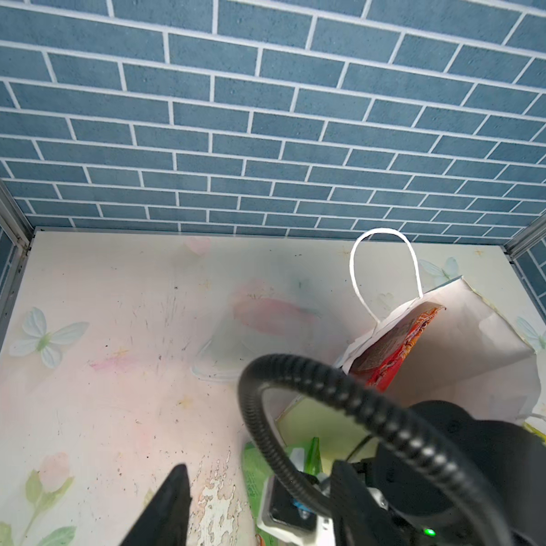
[INFO] the paper bag seen at (468, 362) left/right of gripper: right
[INFO] the paper bag seen at (468, 362) approach depth from the fingertips (m): 0.26
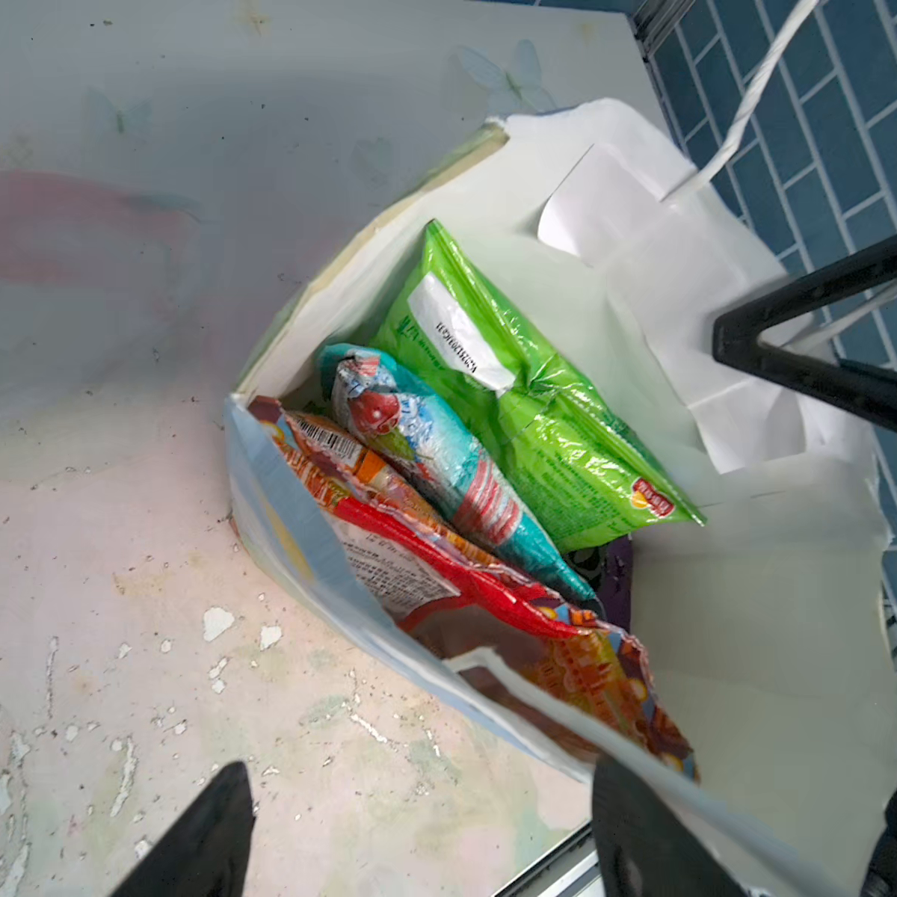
[INFO] the green packet seen at (571, 456) left/right of gripper: right
[INFO] the green packet seen at (571, 456) approach depth from the fingertips (m): 0.13
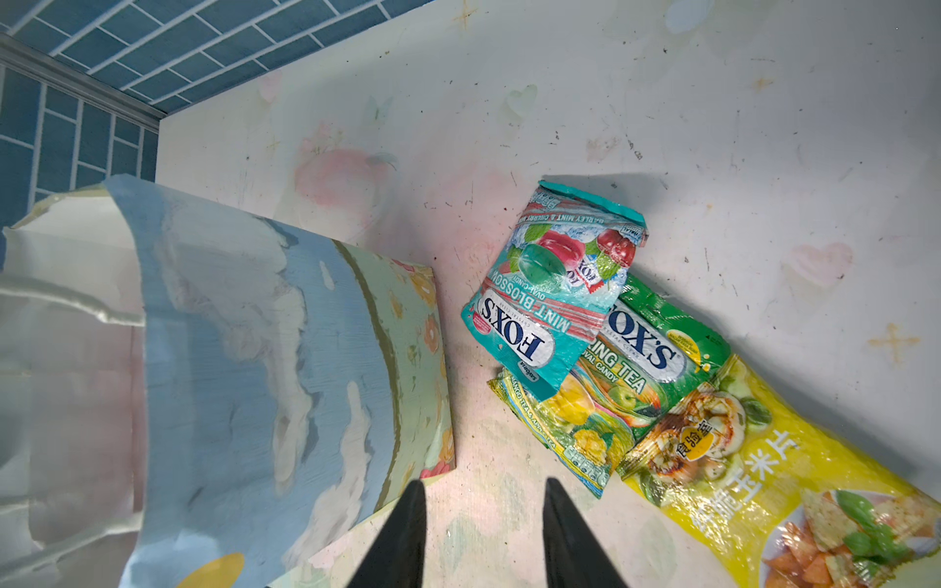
[INFO] the teal packet seen at (534, 315) left/right of gripper: right
[INFO] the teal packet seen at (534, 315) approach depth from the fingertips (m): 0.19
